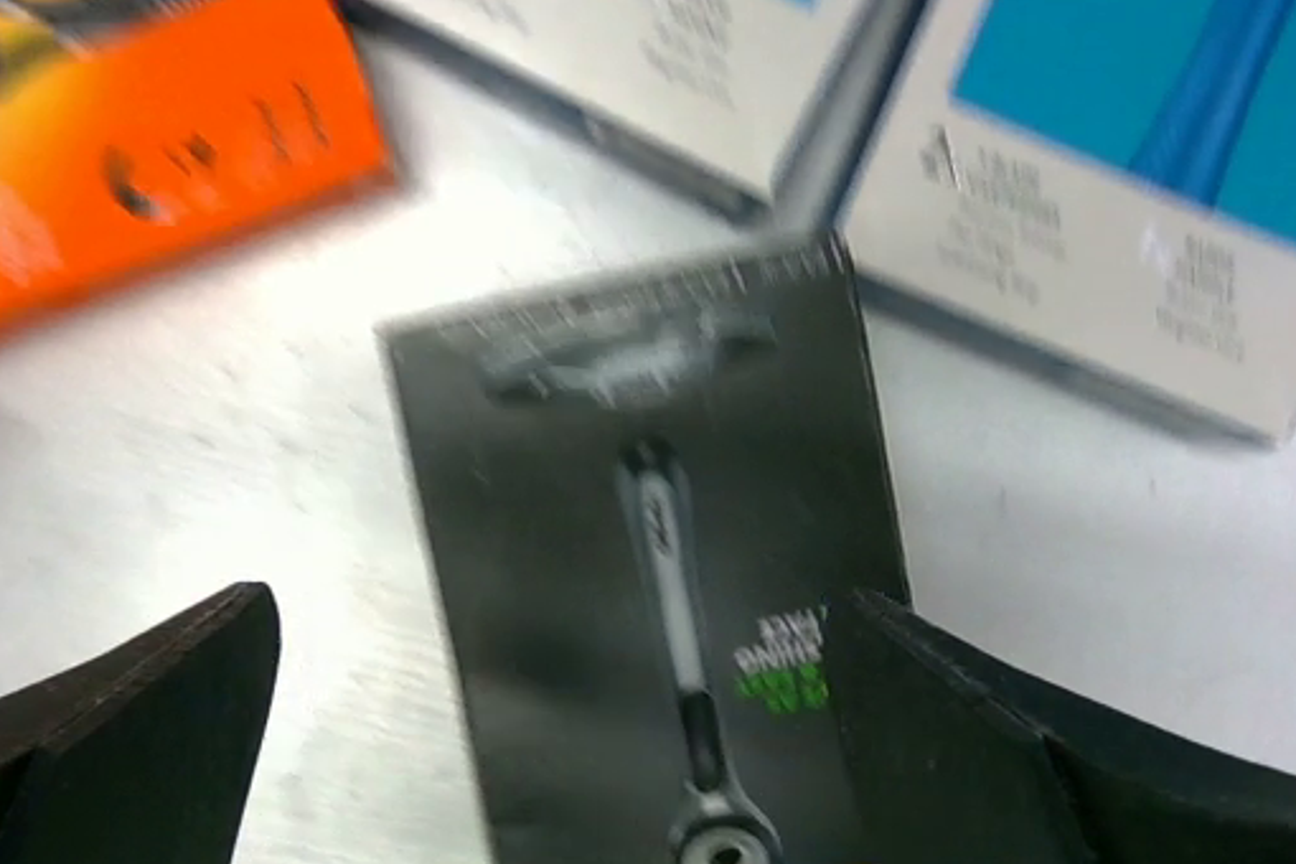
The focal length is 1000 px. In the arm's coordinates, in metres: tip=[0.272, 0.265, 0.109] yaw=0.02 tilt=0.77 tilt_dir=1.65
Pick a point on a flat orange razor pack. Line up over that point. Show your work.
Flat orange razor pack: pixel (49, 115)
Where the gripper would land: (551, 531)
Offset right in the picture ≈ -0.120 m
Offset up in the picture ≈ 0.091 m
Picture right, in the arm's axes = (cos(yaw), sin(yaw)) = (cos(0.02), sin(0.02)) = (1.000, 0.020)
Picture up, in the arm's axes = (-sin(yaw), cos(yaw)) = (-0.020, 1.000)
Move = offset right × picture right + offset up × picture up = -0.120 × (1.000, 0.020) + 0.091 × (-0.020, 1.000) = (-0.122, 0.089) m
Target = tip + move = (0.272, 0.265) + (-0.122, 0.089) = (0.150, 0.354) m
Distance to move = √((-0.122)² + 0.089²) = 0.151 m
Lined up before moving (within 0.02 m)? 0.151 ≥ 0.02, so no
